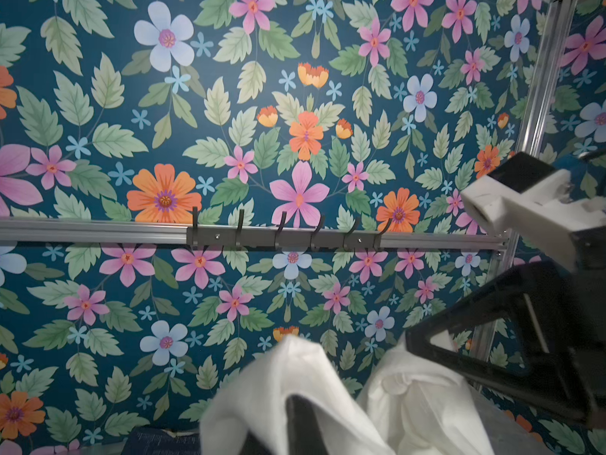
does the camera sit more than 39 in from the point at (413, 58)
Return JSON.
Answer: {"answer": false}
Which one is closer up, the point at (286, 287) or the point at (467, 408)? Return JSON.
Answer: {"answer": "point at (467, 408)"}
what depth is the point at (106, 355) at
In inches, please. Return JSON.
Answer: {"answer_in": 17.7}
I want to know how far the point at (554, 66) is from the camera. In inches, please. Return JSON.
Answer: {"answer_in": 25.9}
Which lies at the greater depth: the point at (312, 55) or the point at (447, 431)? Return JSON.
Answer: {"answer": "point at (312, 55)"}
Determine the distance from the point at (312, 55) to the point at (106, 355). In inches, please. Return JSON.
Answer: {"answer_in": 25.5}
